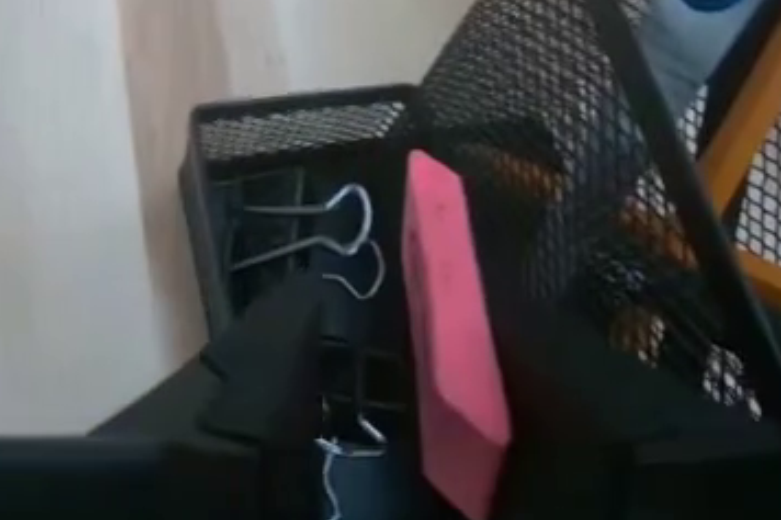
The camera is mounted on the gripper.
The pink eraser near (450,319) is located 2.1 centimeters from the end effector's fingertips.
